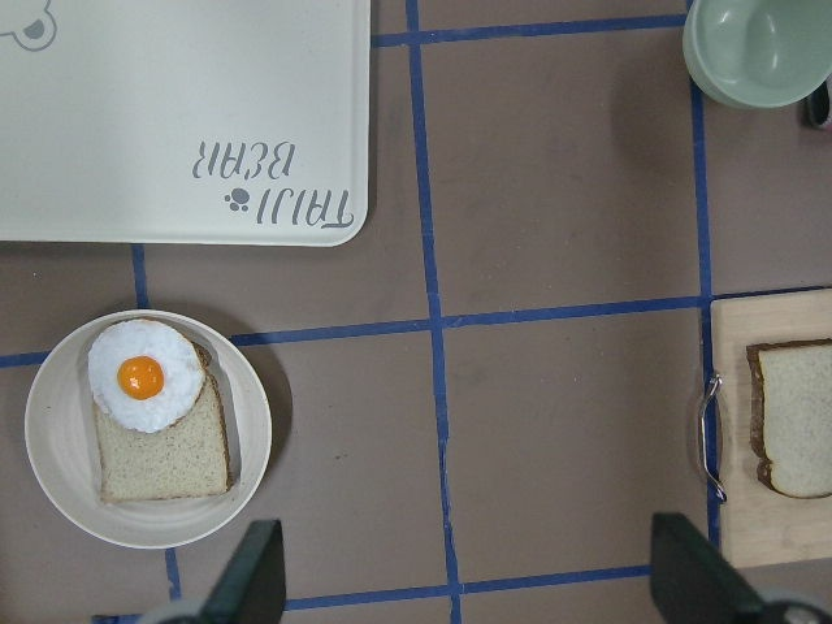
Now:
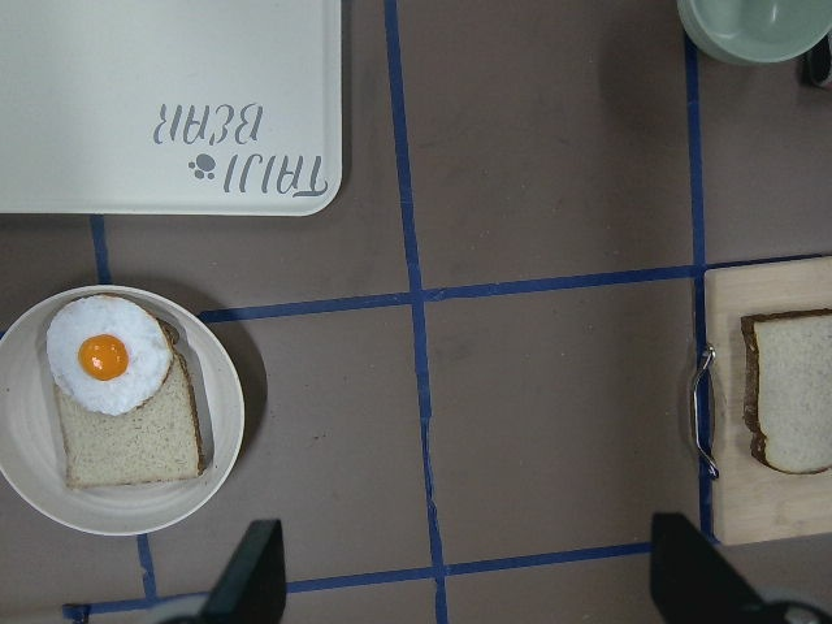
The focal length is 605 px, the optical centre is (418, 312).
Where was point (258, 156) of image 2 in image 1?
[289, 190]
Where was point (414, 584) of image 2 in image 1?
[430, 601]
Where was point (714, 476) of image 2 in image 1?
[722, 499]
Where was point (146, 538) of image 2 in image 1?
[173, 552]
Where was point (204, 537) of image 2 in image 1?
[229, 552]
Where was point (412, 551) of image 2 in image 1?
[429, 569]
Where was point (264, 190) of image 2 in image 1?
[294, 222]
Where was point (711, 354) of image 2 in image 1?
[718, 381]
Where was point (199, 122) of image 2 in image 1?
[235, 159]
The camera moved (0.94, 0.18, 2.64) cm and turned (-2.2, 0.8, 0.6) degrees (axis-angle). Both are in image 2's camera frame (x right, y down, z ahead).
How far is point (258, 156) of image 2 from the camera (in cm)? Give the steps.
Same point in image 1: (289, 190)
Lens distortion: small
Without the rotation = (289, 190) rotated by (2.2, -0.8, -0.6) degrees = (278, 167)
Parallax in x = 278 - 258 = 20 px
Pixels from centre = 278 - 418 = -140 px
Depth = (focal length * move right - pixels from centre * move ahead) / parallax = (605 * 0.94 - (-140) * 2.64) / 20 = (568.7 - (-369.6)) / 20 = 938.3 / 20 = 46.9 cm
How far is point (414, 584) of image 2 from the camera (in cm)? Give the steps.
Same point in image 1: (430, 601)
Lens distortion: small
Without the rotation = (430, 601) rotated by (2.2, -0.8, -0.6) degrees = (424, 573)
Parallax in y = 573 - 584 = -11 px
Pixels from centre = 573 - 312 = 261 px
Depth = (focal length * move down - pixels from centre * move ahead) / parallax = (605 * 0.18 - 261 * 2.64) / (-11) = (108.9 - 689.04) / (-11) = -580.14 / (-11) = 52.7 cm
